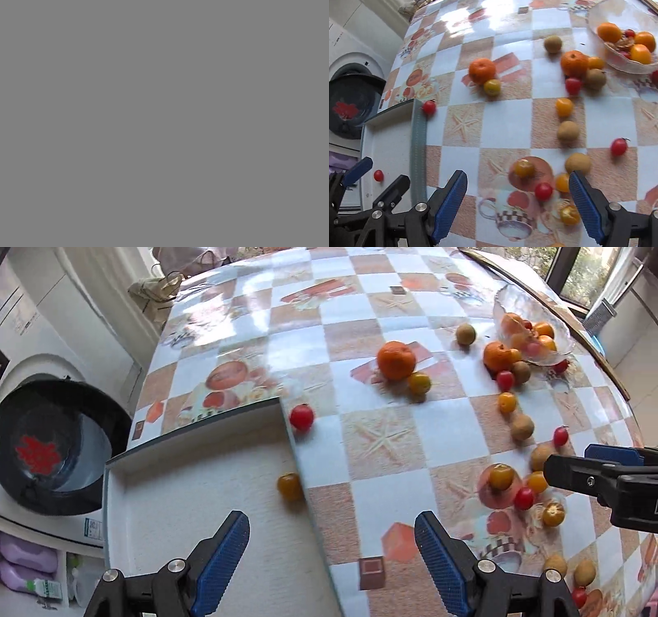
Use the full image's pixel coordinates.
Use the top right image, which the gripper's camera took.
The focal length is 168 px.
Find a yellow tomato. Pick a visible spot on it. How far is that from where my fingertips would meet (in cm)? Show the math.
Where the fingertips would meet: pixel (518, 176), depth ≈ 12.9 cm
Yellow tomato: pixel (523, 167), depth ≈ 17.4 cm
Forward = object depth - fingertip depth = 17.4 - 12.9 = 4.5 cm
Right of the fingertips ≈ 0.6 cm
Down from the fingertips ≈ 0.4 cm
Straight-line distance = √(forward² + right² + down²) = √(4.5² + 0.6² + 0.4²) = 4.6 cm
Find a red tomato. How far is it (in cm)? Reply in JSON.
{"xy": [543, 191], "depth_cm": 16.5}
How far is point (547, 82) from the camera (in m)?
0.21
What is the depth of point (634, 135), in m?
0.17
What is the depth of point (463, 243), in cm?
18.6
